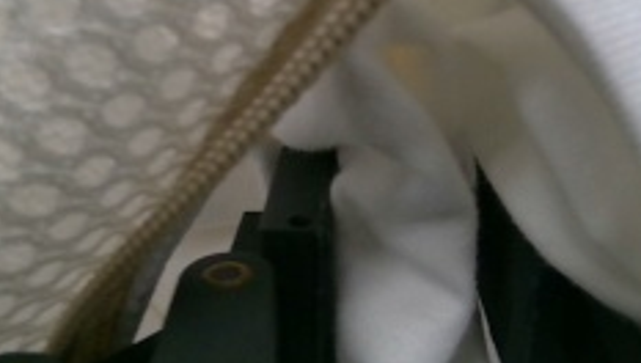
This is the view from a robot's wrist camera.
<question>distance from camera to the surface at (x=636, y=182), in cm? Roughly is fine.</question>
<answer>approx. 6cm</answer>
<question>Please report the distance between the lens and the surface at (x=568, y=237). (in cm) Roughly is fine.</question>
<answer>approx. 7cm</answer>
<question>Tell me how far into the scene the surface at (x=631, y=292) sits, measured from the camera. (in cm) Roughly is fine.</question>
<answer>approx. 6cm</answer>
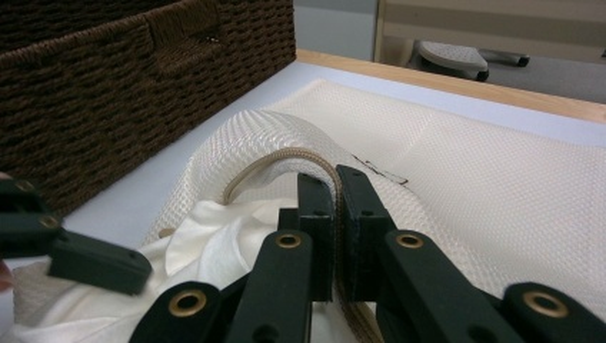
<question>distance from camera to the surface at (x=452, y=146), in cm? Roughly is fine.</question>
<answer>approx. 28cm</answer>
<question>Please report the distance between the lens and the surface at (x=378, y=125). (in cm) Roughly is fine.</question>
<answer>approx. 31cm</answer>
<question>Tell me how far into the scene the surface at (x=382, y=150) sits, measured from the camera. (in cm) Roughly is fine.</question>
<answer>approx. 28cm</answer>
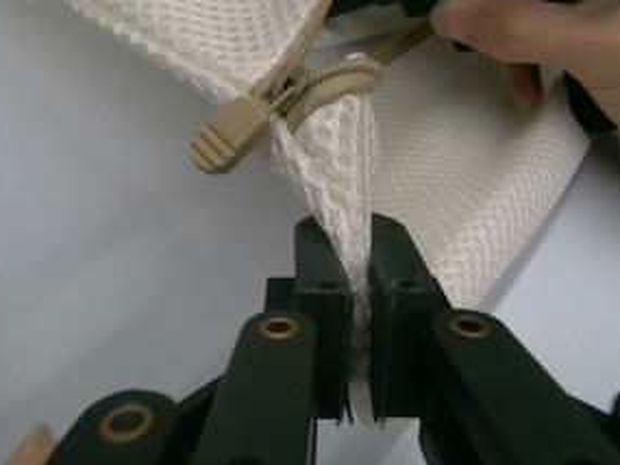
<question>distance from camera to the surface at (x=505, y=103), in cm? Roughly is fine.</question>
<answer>approx. 19cm</answer>
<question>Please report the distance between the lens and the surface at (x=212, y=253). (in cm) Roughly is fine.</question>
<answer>approx. 15cm</answer>
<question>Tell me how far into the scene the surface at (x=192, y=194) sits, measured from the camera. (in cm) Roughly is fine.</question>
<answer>approx. 16cm</answer>
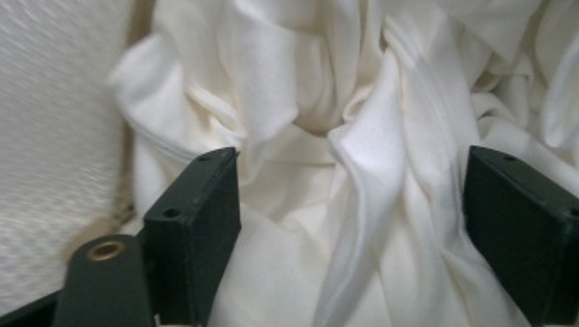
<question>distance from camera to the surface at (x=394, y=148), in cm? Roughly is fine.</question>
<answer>approx. 9cm</answer>
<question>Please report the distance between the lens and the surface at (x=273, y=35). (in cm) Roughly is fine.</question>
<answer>approx. 9cm</answer>
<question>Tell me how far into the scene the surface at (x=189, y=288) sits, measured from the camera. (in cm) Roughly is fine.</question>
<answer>approx. 7cm</answer>
